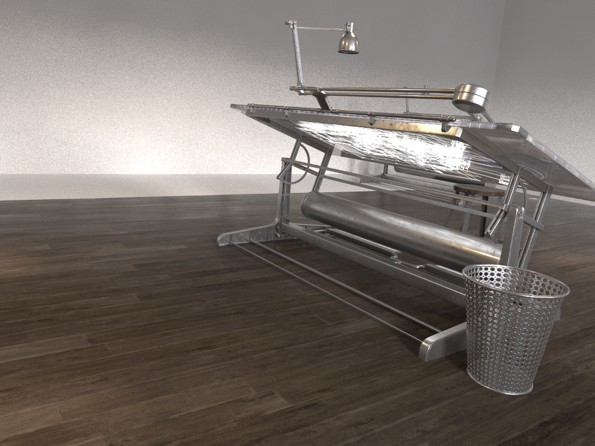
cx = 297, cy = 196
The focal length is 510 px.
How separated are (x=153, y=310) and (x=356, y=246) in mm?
1759

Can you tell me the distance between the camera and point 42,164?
5.68 m

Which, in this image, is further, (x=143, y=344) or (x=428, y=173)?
(x=428, y=173)

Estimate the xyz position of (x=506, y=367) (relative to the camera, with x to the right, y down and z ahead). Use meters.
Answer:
(0.71, 0.58, 1.74)

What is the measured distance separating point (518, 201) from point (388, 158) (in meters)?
4.26

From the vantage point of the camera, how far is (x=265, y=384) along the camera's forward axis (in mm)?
1691

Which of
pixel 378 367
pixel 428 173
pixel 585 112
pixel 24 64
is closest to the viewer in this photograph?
pixel 378 367

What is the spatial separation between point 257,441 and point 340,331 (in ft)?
2.67

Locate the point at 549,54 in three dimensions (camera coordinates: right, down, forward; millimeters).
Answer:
(4489, -2519, 9170)

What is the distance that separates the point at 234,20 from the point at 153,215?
3.59 m

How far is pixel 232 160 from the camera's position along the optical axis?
7.04 metres

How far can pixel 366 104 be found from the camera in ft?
27.1

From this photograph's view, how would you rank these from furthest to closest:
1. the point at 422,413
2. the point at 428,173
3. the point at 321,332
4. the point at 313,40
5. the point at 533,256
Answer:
the point at 313,40 > the point at 428,173 > the point at 533,256 > the point at 321,332 > the point at 422,413

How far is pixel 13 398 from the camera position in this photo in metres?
1.49

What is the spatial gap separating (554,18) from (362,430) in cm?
955

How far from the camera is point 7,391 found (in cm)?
153

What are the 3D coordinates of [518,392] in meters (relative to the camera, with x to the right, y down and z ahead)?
(0.75, 0.67, 1.76)

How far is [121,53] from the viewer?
595 centimetres

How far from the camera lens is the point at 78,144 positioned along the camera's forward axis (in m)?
5.86

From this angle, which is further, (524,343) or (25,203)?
(25,203)

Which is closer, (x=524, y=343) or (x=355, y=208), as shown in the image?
(x=524, y=343)

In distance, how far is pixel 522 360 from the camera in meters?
2.02

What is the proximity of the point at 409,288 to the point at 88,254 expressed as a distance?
1815 millimetres
